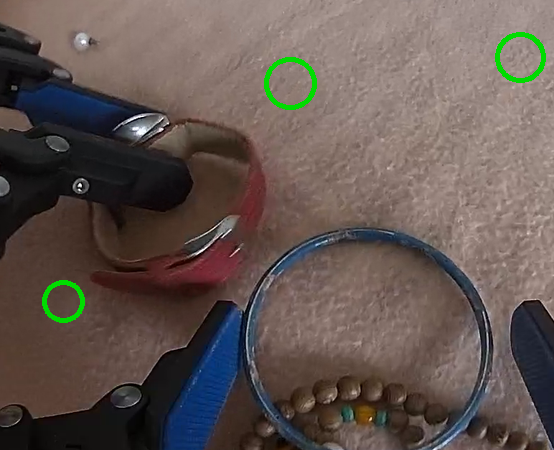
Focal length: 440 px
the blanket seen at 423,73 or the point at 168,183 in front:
point at 168,183
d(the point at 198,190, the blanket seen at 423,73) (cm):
9.6
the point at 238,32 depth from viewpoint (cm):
17.8
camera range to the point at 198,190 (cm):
14.3
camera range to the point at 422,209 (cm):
13.4
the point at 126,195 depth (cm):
12.5
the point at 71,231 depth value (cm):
14.6
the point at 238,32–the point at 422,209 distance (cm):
10.9
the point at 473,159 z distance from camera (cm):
13.9
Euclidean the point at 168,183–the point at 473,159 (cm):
10.1
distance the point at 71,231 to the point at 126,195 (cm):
3.8
